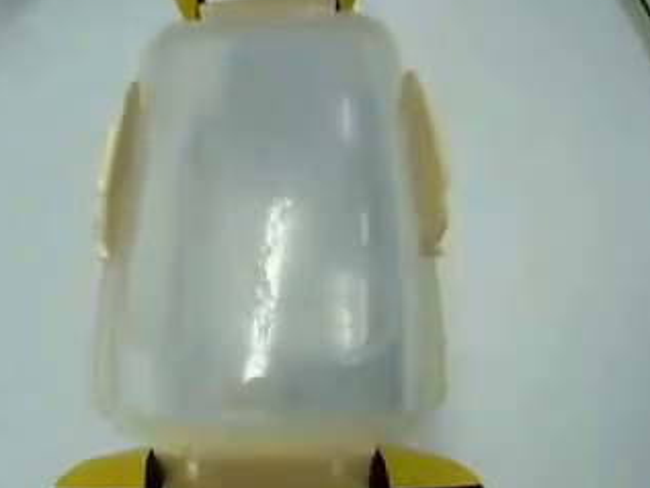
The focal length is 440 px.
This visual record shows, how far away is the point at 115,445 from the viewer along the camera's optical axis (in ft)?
0.62

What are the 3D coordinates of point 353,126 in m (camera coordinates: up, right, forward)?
(0.061, 0.016, 0.221)

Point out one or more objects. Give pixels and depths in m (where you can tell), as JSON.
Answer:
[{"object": "clear plastic container", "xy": [265, 226]}, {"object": "end latch", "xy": [265, 480], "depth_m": 0.107}, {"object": "white round table", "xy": [583, 370], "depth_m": 0.196}]

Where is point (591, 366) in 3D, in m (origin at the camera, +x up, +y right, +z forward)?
(-0.064, 0.146, 0.196)

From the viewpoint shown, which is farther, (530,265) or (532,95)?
(532,95)

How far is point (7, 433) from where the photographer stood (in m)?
0.19

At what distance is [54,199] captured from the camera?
0.808 ft

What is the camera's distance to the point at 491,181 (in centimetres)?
23.7

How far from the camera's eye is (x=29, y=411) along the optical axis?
19.5 centimetres

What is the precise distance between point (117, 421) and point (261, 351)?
0.271 ft

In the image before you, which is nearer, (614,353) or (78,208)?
(614,353)

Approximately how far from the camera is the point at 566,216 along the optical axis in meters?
0.23

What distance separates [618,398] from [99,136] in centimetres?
36.2

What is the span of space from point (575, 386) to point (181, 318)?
0.20 meters

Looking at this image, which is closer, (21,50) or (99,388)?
(99,388)

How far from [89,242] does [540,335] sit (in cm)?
26.0

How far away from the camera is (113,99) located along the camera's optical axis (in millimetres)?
274

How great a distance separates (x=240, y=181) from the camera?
0.692 feet
